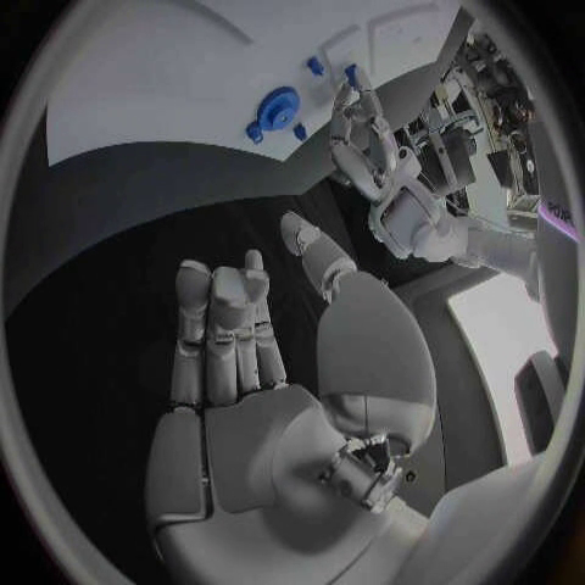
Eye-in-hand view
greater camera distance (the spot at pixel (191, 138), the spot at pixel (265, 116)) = spot at pixel (265, 116)
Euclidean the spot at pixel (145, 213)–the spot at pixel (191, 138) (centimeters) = 12.0
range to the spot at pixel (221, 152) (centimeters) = 20.1
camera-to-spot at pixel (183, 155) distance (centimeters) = 15.5
